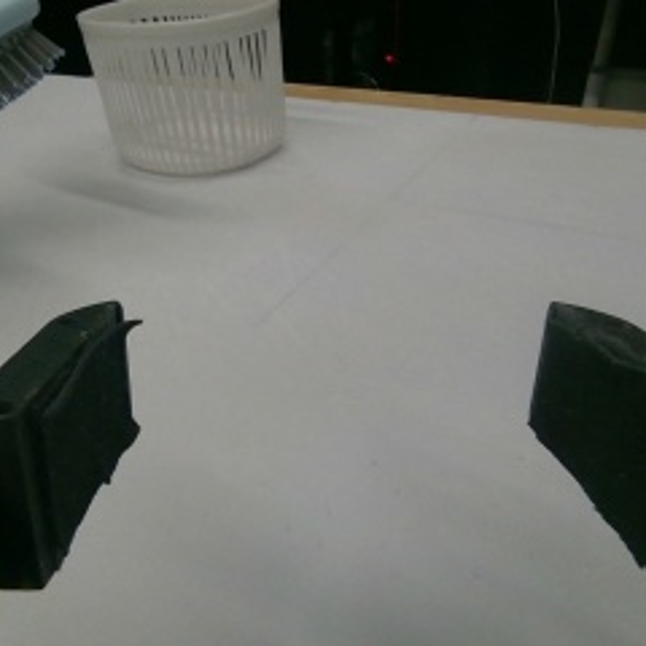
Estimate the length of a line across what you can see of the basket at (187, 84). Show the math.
Actual span ≈ 11.8 cm
Edges: (98, 88), (283, 88)
Span in the image = 283 − 98 = 185 px
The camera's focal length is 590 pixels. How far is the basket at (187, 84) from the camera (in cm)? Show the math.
Distance = focal length × actual span / span in the image = 590 × 11.8 / 185 = 37.6 cm
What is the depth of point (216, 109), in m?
0.36
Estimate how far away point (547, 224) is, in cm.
29.0
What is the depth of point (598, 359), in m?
0.09
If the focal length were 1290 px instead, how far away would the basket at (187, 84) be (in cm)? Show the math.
Distance = focal length × actual span / span in the image = 1290 × 11.8 / 185 = 82.3 cm
